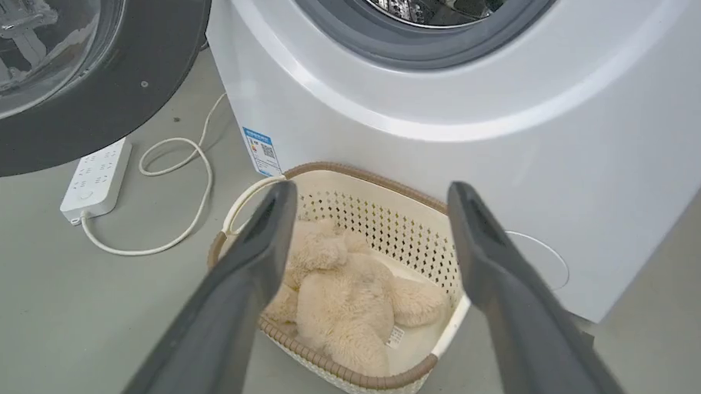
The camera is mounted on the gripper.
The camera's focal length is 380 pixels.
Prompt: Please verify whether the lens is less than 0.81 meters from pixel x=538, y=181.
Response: yes

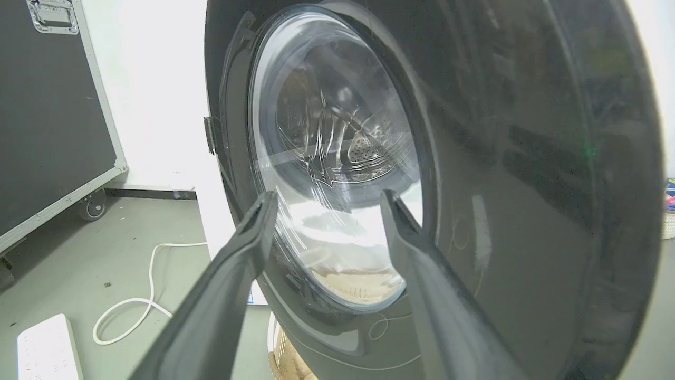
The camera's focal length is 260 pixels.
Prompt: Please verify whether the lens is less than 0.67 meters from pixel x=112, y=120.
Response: no

